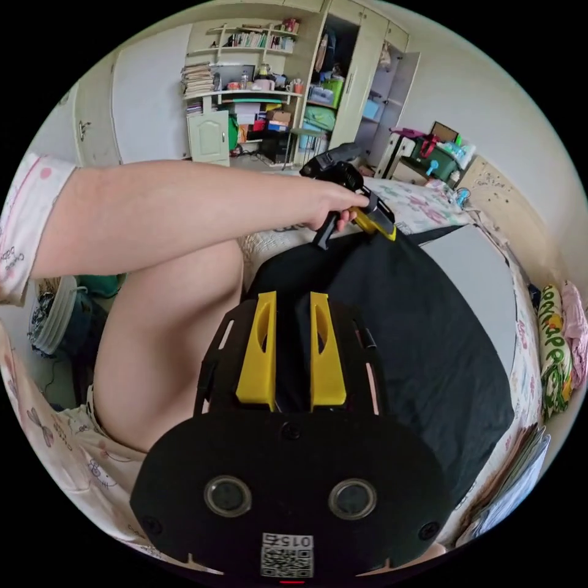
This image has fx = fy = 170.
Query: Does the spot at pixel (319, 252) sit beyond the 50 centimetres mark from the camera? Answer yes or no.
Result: no
